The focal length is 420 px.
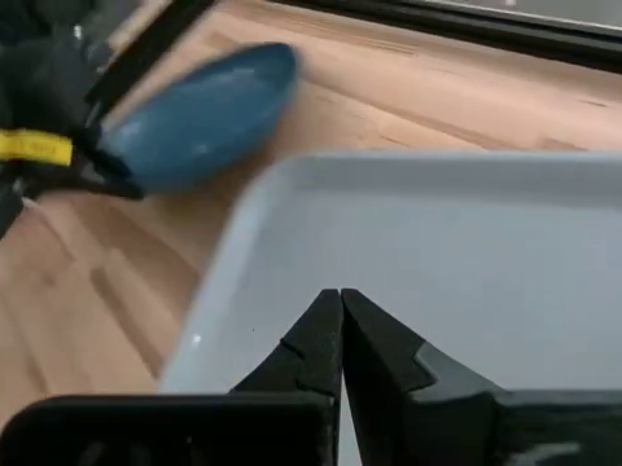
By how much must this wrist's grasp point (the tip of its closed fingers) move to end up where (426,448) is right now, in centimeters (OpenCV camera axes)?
(0.6, 0.7, -5.8)

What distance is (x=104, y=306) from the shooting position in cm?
41.3

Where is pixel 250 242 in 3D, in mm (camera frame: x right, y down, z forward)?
(-53, 8, 370)

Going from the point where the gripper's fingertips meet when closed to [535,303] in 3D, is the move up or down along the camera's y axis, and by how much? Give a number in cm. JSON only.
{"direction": "down", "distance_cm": 2.5}

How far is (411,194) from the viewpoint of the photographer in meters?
0.331

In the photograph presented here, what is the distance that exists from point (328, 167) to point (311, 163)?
0.016 m

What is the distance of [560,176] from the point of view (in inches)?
10.95

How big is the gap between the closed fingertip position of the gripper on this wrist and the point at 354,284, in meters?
0.208

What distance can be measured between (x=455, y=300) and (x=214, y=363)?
0.617ft

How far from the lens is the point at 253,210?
1.231 feet

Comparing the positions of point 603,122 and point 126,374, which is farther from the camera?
point 126,374

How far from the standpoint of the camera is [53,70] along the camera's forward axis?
25.5 cm

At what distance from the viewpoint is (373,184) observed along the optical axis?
34.7 centimetres

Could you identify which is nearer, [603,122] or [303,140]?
[603,122]

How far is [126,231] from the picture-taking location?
1.494ft

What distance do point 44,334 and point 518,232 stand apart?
45.4 centimetres

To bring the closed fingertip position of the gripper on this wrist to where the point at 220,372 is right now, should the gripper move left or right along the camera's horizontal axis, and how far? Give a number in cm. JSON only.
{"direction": "left", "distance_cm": 7.8}

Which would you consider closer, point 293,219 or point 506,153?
point 506,153

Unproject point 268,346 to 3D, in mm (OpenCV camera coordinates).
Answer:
(-32, 86, 319)

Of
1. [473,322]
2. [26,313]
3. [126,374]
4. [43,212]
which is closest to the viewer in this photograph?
[473,322]

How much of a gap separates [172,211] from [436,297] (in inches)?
11.19

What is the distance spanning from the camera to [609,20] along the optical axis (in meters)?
0.325

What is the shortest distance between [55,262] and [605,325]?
526mm

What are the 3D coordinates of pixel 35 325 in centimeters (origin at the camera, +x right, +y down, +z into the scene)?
(-29.5, 9.9, 44.1)

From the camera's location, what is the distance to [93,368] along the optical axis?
0.380 metres

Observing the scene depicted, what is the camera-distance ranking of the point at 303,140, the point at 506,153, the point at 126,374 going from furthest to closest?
the point at 303,140, the point at 126,374, the point at 506,153

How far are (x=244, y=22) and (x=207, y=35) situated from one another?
0.197 feet
